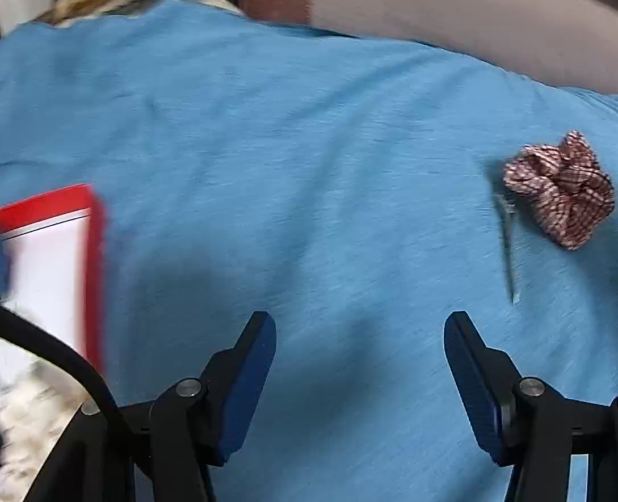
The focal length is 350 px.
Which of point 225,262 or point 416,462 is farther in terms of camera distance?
point 225,262

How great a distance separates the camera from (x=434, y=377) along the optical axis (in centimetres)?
16.5

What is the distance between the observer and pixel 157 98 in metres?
0.26

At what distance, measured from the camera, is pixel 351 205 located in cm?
21.6

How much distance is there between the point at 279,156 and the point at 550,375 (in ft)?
0.74

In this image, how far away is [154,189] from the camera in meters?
0.22

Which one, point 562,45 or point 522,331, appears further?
point 562,45

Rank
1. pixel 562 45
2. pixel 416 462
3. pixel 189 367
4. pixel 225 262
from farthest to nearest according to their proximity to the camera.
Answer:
pixel 562 45, pixel 225 262, pixel 189 367, pixel 416 462

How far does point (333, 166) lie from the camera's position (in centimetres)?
23.3

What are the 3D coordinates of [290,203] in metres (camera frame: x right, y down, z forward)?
(-0.012, -0.029, 0.216)

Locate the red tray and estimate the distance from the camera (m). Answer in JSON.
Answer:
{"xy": [95, 257], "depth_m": 0.185}

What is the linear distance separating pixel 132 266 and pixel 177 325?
50 mm

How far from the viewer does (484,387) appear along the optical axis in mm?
69

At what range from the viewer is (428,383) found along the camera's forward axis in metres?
0.16

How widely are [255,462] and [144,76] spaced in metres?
0.34

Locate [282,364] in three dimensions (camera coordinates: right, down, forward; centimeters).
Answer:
(-1.4, 5.7, 16.8)

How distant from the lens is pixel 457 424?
152 mm

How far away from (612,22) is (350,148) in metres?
0.45
